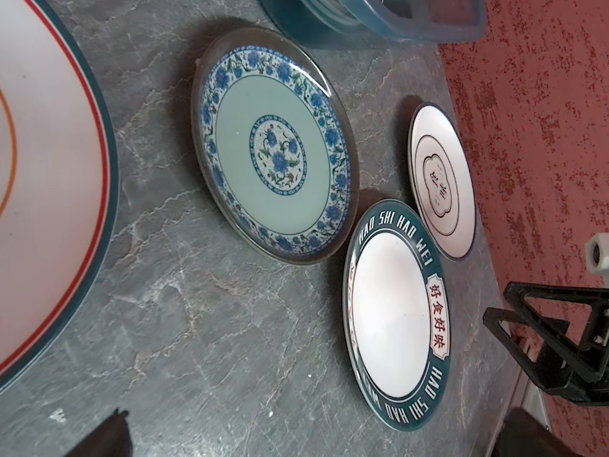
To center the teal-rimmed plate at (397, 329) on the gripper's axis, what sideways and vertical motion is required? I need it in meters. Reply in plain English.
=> In the end effector's frame, pointing the fingers straight at the teal-rimmed plate at (397, 329) calls for a shift of 0.076 meters right and 0.153 meters down.
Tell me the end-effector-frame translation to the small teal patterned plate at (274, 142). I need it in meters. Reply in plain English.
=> Travel 0.027 meters left, 0.011 meters up and 0.199 meters forward.
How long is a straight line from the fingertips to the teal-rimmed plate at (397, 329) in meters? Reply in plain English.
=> Distance is 0.265 meters.
